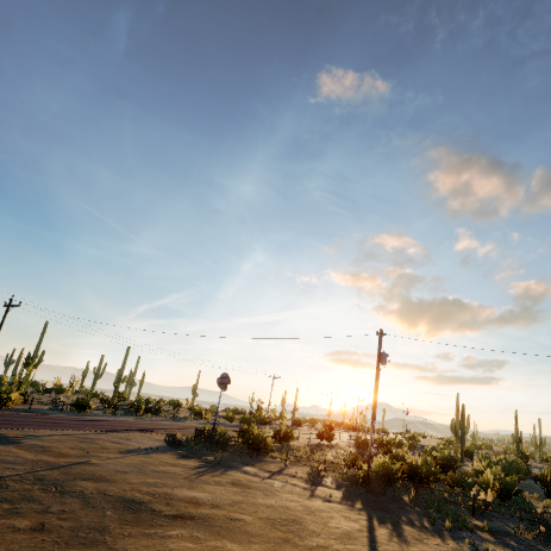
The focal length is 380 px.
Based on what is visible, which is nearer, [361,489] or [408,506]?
[408,506]

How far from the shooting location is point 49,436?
19.8m

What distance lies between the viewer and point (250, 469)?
1844 centimetres

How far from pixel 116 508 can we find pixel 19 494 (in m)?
2.57

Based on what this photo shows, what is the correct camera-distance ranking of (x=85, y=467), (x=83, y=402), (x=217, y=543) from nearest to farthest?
(x=217, y=543) → (x=85, y=467) → (x=83, y=402)

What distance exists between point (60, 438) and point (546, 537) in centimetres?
2197

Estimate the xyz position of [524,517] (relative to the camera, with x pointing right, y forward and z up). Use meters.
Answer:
(10.65, 14.53, -10.44)

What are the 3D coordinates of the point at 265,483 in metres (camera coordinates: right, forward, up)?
(-0.32, 15.47, -8.86)

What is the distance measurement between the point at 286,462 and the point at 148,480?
9825mm

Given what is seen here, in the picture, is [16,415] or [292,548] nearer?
[292,548]

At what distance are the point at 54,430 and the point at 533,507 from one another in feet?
88.2

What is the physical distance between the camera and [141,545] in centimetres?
793

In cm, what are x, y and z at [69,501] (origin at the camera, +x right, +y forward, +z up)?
(-530, 1017, -601)

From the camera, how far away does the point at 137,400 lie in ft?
197

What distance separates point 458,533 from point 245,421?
4288cm

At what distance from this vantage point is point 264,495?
44.5 feet

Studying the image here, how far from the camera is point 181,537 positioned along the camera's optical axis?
28.3 ft

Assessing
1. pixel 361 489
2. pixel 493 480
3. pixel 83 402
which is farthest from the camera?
pixel 83 402

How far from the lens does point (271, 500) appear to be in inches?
511

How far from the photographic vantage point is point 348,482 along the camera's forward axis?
61.2ft

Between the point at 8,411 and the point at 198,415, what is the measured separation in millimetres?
21424

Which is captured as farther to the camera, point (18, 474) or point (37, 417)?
point (37, 417)

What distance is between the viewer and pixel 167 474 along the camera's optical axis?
1455 centimetres
